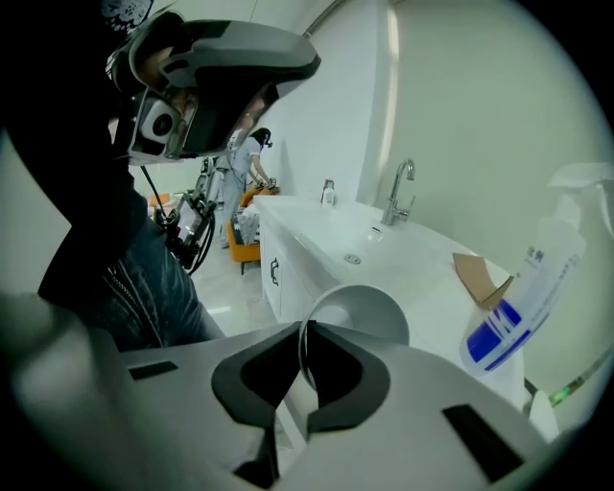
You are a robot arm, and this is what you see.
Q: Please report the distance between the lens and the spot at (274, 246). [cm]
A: Around 58.9 cm.
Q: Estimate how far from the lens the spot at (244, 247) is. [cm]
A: Around 116.7 cm.
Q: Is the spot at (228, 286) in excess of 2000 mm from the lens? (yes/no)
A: No.
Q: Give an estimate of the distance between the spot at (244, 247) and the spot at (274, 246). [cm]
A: Around 70.7 cm.
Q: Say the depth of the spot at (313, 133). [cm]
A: Around 100.7 cm.
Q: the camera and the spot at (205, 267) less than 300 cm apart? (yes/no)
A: Yes.
